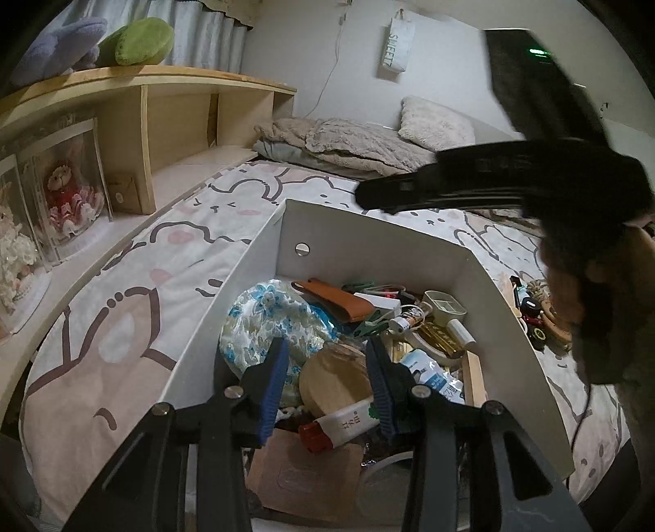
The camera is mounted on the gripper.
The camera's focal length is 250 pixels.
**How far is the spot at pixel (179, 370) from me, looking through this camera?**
Estimated at 9.8 cm.

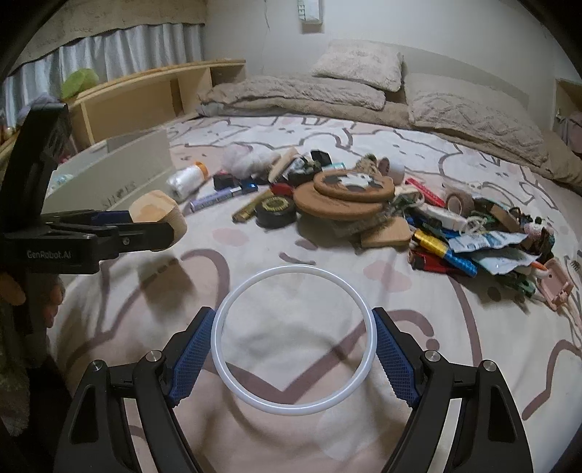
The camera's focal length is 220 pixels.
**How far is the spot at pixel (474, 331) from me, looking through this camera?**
Estimated at 13.1 cm.

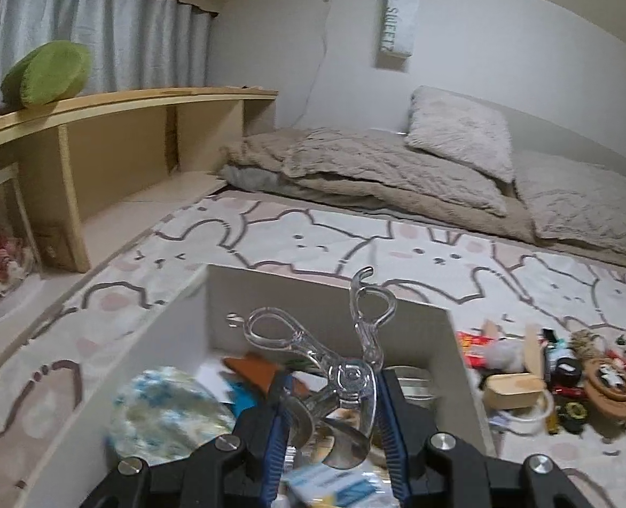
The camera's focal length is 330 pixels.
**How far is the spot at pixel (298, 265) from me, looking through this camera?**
Estimated at 60.1 cm.

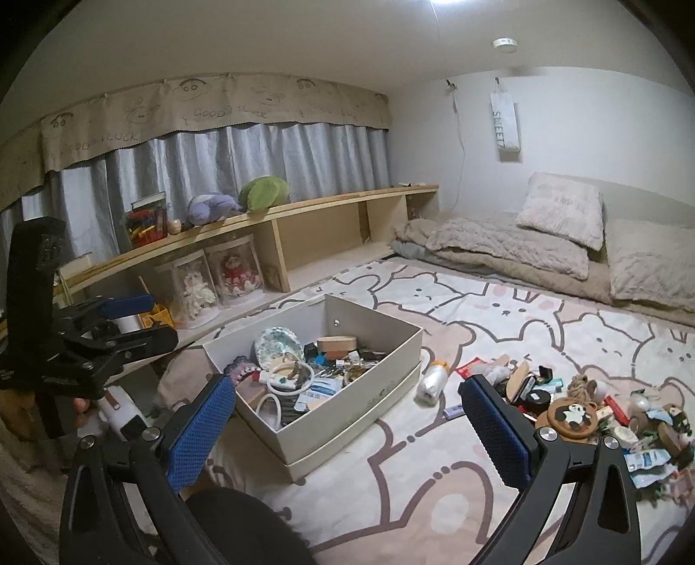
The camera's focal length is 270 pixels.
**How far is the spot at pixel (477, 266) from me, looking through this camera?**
Estimated at 94.6 cm.

